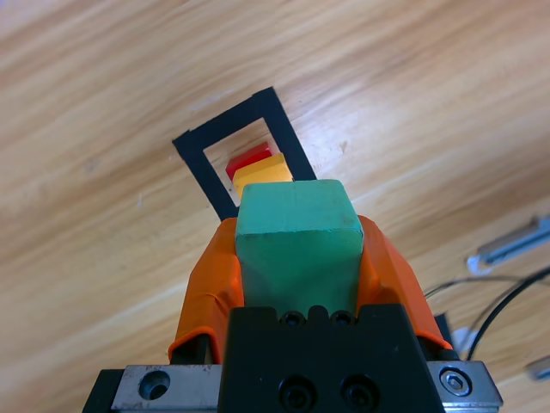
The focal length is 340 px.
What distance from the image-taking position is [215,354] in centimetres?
8.9

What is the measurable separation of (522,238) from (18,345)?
552 mm

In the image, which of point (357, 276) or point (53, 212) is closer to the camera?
point (357, 276)

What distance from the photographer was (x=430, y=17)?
0.280 metres

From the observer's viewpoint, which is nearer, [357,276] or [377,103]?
[357,276]

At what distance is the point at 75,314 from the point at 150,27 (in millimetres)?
298

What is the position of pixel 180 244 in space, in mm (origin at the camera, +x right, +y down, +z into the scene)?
(-94, 36, 339)

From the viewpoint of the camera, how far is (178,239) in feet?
1.105

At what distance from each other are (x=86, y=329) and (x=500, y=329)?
1.561ft

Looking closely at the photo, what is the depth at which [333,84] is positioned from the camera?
29.4 cm

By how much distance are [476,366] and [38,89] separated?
0.351m

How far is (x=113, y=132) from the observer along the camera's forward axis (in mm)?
299

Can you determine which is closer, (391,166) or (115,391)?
(115,391)

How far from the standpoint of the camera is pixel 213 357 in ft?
0.292

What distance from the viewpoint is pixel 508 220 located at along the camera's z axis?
34.9cm

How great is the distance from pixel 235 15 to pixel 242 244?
235 mm

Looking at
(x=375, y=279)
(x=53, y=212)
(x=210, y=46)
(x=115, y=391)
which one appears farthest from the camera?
(x=53, y=212)

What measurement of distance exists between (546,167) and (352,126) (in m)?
0.202

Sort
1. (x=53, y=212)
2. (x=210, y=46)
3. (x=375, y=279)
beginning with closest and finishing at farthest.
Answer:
(x=375, y=279)
(x=210, y=46)
(x=53, y=212)

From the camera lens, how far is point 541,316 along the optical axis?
1.291 ft

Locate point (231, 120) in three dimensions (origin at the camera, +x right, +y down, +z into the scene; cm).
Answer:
(-3.8, -7.9, 30.0)

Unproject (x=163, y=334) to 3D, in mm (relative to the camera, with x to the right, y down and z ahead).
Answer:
(-123, 139, 375)

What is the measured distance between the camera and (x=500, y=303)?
1.259 ft
